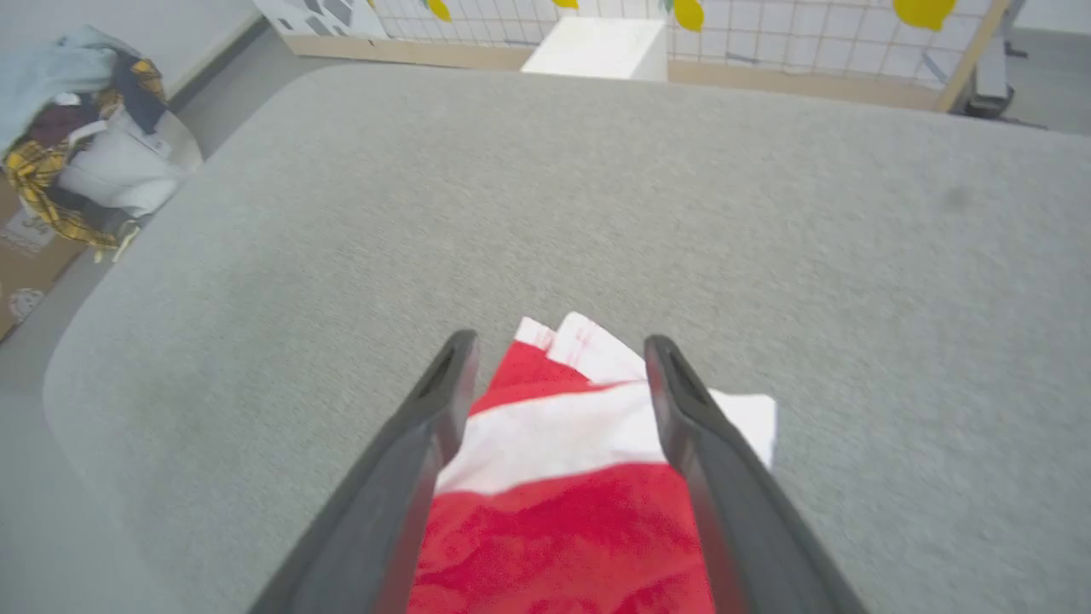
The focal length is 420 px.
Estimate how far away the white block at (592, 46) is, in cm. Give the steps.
Physical size ≈ 23.7 cm
Endpoints: (540, 44), (666, 51)
Size in the image = √((666 − 540)² + (51 − 44)²) = 126 px
Distance = focal length × physical size / size in the image = 420 × 23.7 / 126 = 79.0 cm
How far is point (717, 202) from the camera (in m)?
0.257
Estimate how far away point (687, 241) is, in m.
0.248
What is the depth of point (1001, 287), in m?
0.194
